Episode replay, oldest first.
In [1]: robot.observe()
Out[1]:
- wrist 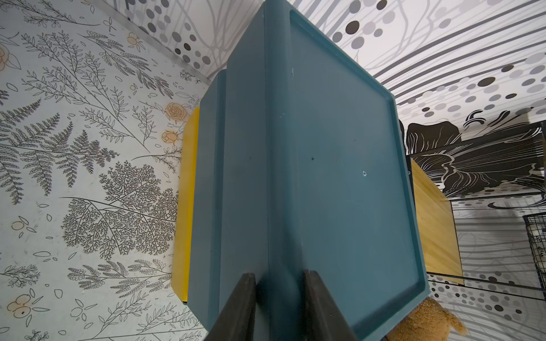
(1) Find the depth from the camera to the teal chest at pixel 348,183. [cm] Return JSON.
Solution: {"estimate_cm": 14.8}
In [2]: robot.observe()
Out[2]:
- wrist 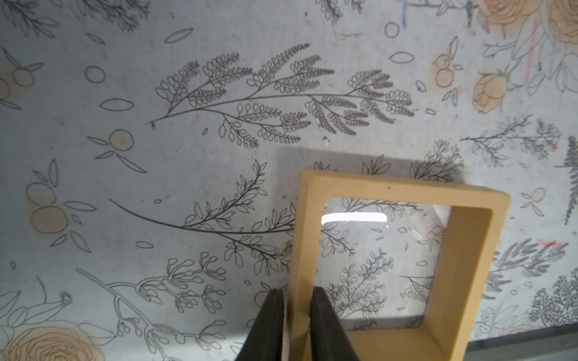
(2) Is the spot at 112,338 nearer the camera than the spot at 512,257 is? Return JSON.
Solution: {"estimate": true}
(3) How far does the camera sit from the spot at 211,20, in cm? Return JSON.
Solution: {"estimate_cm": 7.5}
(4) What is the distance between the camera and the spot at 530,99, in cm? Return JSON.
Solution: {"estimate_cm": 9.8}
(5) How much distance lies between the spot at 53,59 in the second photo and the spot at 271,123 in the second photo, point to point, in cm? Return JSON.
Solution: {"estimate_cm": 7.9}
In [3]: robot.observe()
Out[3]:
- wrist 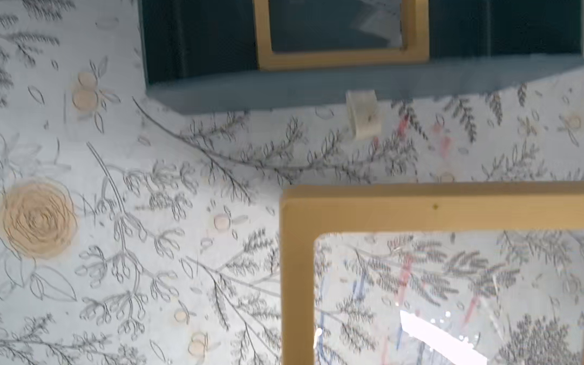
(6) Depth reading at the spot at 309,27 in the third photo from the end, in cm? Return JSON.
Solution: {"estimate_cm": 15.0}
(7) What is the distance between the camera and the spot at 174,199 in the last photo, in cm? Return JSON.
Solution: {"estimate_cm": 20.1}
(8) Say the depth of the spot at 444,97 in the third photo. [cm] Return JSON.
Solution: {"estimate_cm": 21.4}
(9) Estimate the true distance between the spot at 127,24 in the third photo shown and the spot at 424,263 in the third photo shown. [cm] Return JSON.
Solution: {"estimate_cm": 20.7}
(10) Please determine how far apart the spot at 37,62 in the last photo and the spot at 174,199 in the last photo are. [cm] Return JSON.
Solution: {"estimate_cm": 9.6}
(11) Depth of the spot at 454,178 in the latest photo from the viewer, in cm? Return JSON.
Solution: {"estimate_cm": 21.6}
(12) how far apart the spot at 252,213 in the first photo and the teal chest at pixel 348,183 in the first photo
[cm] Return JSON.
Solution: {"estimate_cm": 8.3}
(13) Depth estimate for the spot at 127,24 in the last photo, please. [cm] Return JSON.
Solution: {"estimate_cm": 19.7}
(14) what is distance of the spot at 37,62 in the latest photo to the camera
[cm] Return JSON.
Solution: {"estimate_cm": 19.3}
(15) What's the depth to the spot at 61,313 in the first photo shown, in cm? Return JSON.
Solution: {"estimate_cm": 18.7}
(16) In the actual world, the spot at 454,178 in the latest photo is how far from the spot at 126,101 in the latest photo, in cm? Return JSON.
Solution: {"estimate_cm": 19.0}
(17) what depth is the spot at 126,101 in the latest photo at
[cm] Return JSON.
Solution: {"estimate_cm": 19.8}
